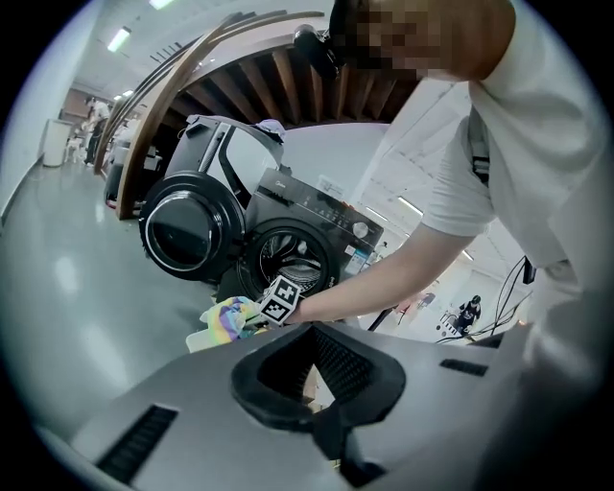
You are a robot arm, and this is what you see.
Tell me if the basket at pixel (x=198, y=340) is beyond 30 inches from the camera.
No.

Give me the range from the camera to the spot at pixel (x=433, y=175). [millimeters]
2101 millimeters.

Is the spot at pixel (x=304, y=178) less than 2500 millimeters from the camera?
Yes.

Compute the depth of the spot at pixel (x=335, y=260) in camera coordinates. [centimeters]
62.4 centimeters.

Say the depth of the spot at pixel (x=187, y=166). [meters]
0.642 meters.

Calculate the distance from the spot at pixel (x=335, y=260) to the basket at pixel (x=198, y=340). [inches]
26.6 inches.

